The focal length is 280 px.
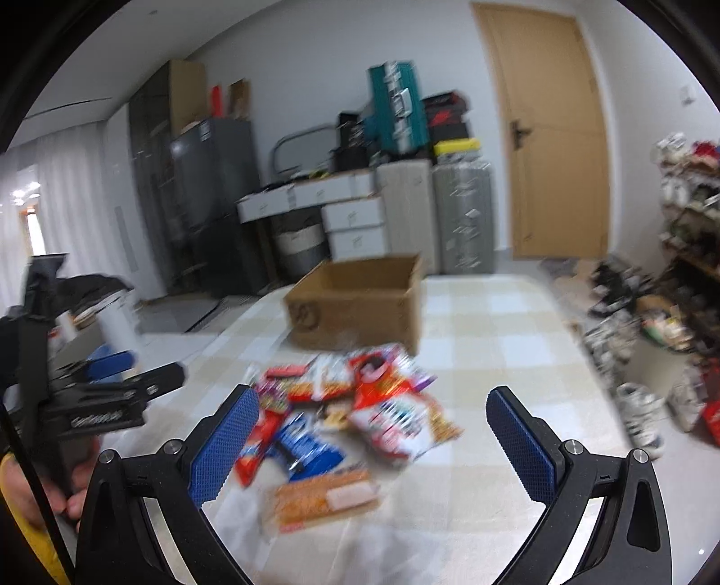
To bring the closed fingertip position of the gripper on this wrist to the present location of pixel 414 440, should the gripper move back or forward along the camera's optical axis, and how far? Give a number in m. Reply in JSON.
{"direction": "forward", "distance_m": 0.098}

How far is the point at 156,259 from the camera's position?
2.27 m

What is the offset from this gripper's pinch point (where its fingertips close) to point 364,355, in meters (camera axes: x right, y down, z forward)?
(-0.011, 0.015, 0.204)

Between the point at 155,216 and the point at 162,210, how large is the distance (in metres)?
0.16

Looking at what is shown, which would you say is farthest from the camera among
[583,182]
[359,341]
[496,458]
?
[583,182]

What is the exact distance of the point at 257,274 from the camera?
211.4cm

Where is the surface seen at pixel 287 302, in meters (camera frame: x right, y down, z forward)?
(-0.131, -0.016, 0.411)

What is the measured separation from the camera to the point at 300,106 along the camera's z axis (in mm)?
1751

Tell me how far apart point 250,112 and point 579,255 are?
318.9 cm

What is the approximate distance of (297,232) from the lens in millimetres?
1764

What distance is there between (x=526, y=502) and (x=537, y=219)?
226.3 centimetres

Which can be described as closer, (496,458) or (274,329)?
(496,458)

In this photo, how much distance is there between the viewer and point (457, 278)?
63.6 cm

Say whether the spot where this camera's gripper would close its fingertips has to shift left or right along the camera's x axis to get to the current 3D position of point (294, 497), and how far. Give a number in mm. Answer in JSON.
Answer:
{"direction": "left", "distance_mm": 69}

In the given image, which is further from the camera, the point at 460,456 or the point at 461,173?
the point at 461,173

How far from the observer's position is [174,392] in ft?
1.31

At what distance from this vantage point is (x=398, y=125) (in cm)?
134.3

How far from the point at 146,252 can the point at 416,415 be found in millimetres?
3344

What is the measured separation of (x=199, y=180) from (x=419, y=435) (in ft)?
7.74

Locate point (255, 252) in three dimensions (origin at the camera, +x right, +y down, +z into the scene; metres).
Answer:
(-0.958, -0.493, 2.072)

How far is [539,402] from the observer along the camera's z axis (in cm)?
27.4

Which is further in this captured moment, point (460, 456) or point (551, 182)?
point (551, 182)

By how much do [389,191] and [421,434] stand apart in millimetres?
1517

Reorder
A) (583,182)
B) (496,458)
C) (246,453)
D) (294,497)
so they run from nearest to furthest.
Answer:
(294,497) → (496,458) → (246,453) → (583,182)

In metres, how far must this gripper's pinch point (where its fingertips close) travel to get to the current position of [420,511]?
0.16

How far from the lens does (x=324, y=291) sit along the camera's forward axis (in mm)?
543

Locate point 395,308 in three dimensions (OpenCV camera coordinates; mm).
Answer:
(29, -6, 359)
